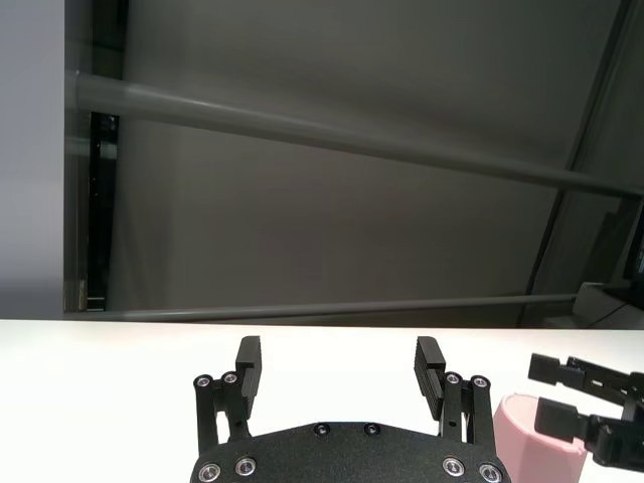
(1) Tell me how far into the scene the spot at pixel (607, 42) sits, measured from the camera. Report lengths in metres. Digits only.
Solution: 1.125
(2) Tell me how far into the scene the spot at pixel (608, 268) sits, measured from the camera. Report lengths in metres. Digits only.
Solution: 1.231
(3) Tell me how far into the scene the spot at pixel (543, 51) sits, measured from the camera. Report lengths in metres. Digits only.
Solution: 1.057
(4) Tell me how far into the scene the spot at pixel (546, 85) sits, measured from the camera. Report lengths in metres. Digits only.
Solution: 1.096
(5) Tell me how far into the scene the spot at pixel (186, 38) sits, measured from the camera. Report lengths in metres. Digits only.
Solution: 0.751
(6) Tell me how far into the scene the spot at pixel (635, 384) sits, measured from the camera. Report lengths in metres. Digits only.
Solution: 0.254
